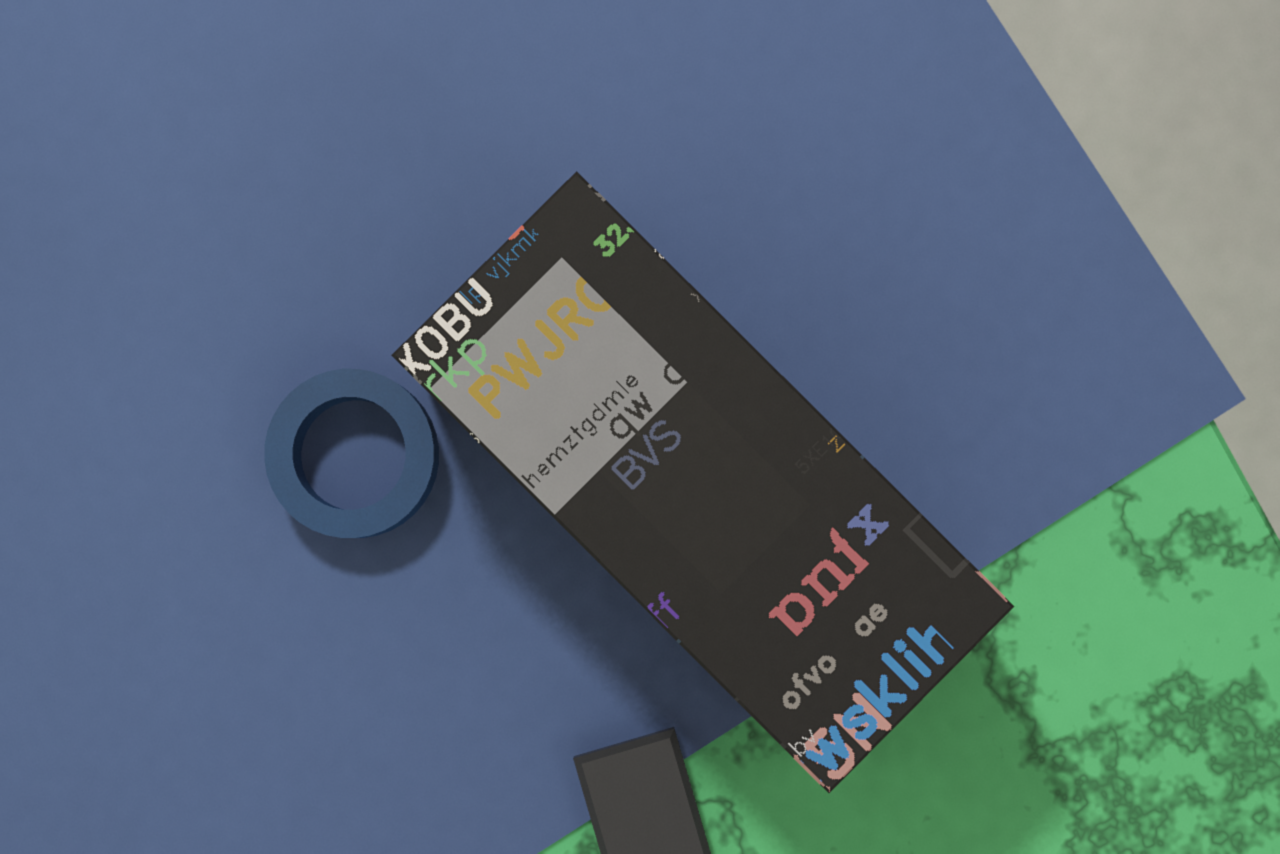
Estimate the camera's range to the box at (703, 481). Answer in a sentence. The camera is separated from the box at (703, 481) by 25.1 inches.
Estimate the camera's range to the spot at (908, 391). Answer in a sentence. The camera is separated from the spot at (908, 391) by 28.8 inches.
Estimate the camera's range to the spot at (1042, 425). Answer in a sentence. The camera is separated from the spot at (1042, 425) by 28.8 inches.
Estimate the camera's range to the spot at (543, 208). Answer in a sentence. The camera is separated from the spot at (543, 208) by 25.2 inches.
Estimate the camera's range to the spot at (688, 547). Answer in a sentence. The camera is separated from the spot at (688, 547) by 25.1 inches.
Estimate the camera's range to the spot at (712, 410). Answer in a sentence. The camera is separated from the spot at (712, 410) by 25.1 inches.
